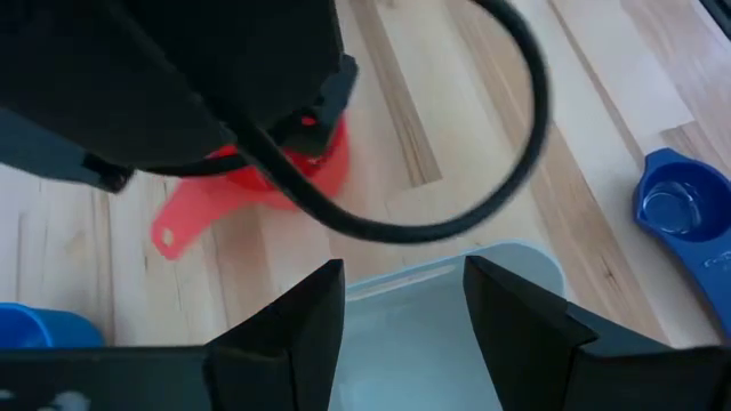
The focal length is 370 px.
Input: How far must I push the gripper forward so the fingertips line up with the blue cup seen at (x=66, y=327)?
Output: 83 mm
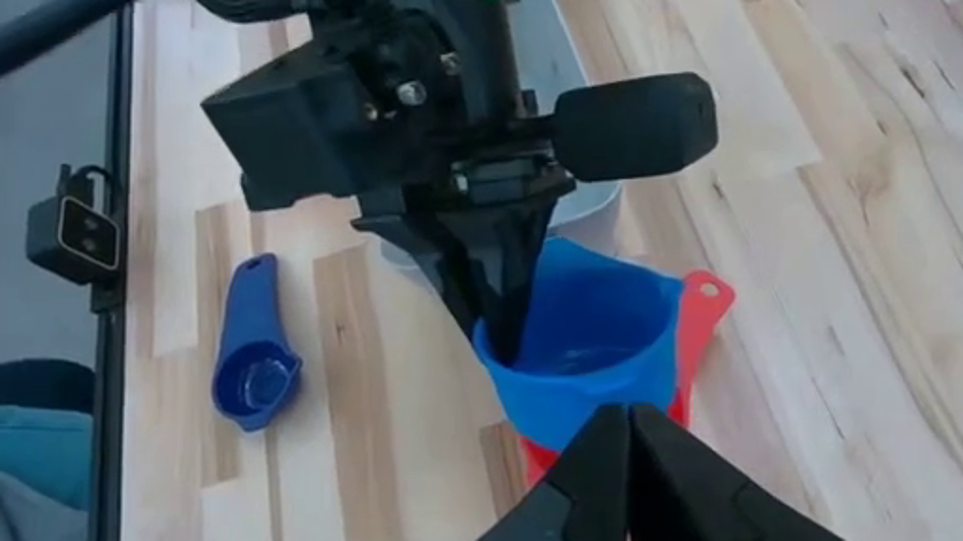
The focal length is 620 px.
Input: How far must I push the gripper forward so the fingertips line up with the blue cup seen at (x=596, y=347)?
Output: 154 mm
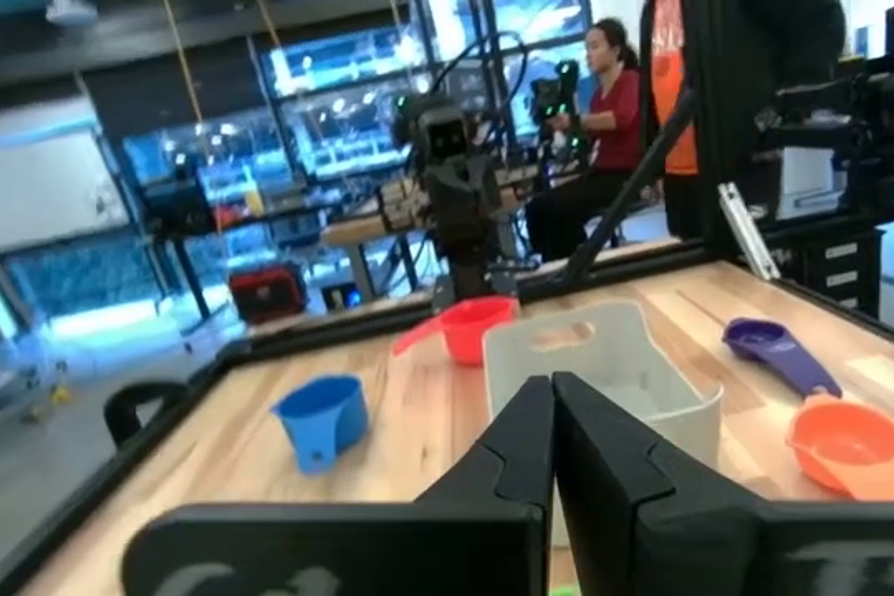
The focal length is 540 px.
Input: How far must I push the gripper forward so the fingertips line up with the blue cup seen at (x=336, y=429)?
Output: 303 mm
